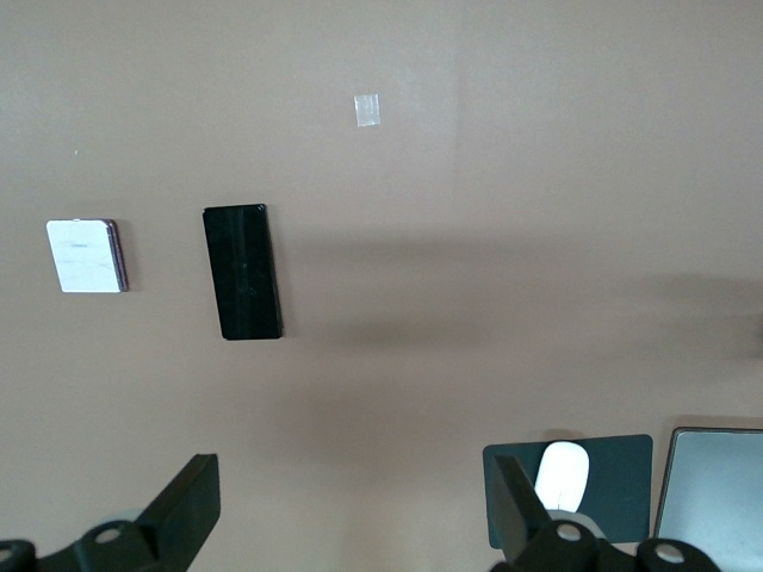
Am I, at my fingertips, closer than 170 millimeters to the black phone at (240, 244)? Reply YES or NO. NO
